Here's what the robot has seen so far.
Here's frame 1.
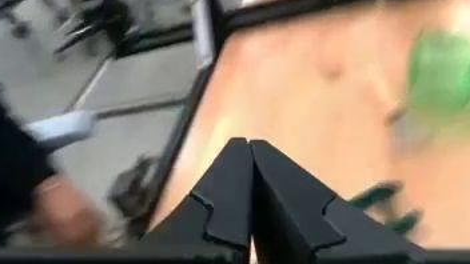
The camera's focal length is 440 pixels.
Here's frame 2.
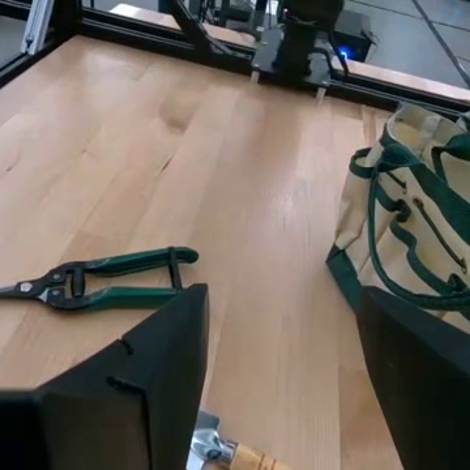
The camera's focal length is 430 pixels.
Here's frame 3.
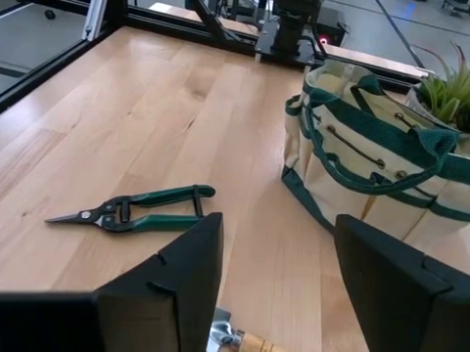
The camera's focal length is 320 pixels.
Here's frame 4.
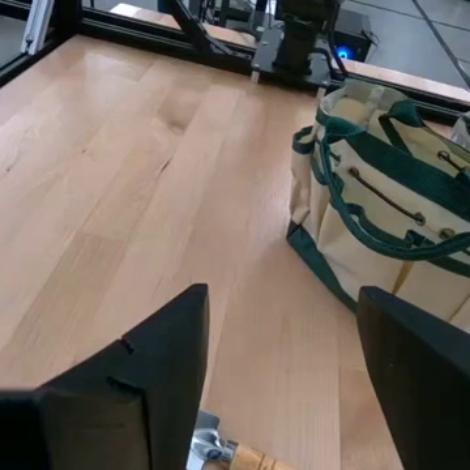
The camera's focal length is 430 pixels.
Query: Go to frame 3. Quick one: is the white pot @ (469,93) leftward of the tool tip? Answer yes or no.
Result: No.
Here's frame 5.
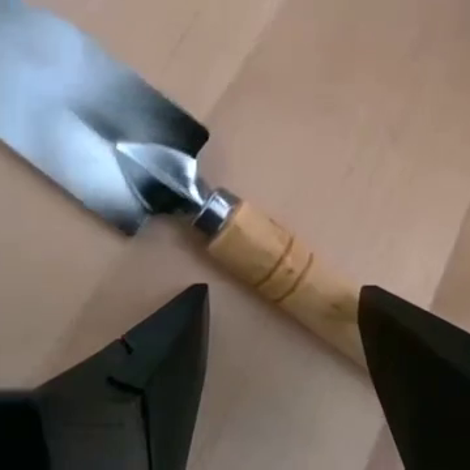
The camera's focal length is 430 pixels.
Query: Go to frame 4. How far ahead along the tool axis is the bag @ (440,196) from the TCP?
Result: Close to 15.3 cm.
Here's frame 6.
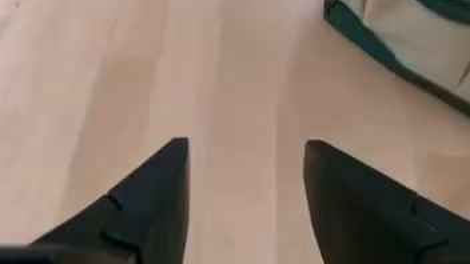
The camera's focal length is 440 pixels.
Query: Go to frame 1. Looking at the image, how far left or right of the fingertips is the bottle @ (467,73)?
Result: It's 26.0 cm right.
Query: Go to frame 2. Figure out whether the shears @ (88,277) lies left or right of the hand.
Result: Confirmed: left.
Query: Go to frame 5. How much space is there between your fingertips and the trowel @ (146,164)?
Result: Roughly 5.1 cm.
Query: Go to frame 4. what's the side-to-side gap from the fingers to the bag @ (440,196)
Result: About 10.5 cm right, I think.
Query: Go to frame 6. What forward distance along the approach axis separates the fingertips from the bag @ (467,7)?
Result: Roughly 14.5 cm ahead of the tips.
